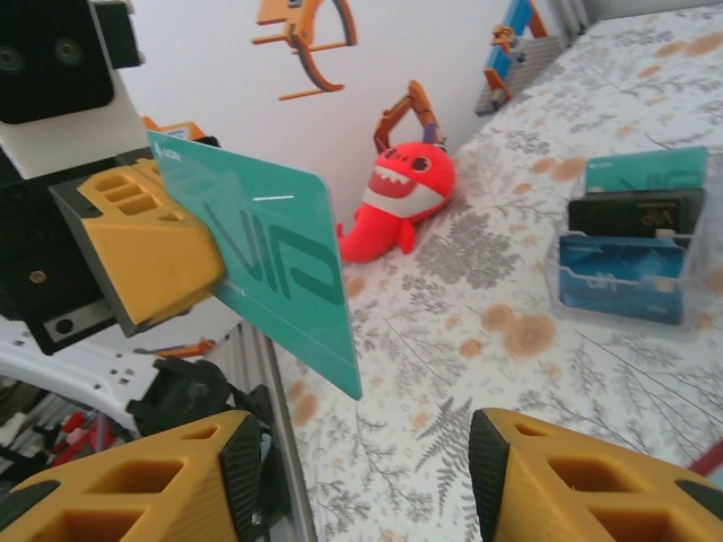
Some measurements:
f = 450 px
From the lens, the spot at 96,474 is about 2.6 in away.
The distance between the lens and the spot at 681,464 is 10.2 in.
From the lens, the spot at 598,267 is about 13.4 in away.
